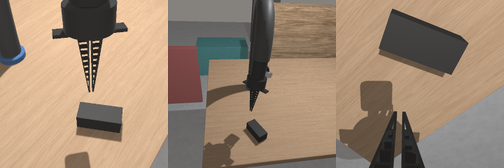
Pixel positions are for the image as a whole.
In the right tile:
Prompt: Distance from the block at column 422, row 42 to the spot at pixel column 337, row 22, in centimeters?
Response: 13

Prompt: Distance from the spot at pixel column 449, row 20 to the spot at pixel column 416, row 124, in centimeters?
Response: 19

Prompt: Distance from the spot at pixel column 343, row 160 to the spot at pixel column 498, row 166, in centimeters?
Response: 129

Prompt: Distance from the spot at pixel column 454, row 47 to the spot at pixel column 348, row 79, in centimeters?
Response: 18

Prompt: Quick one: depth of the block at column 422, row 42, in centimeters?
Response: 25

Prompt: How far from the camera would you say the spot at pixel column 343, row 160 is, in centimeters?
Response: 155

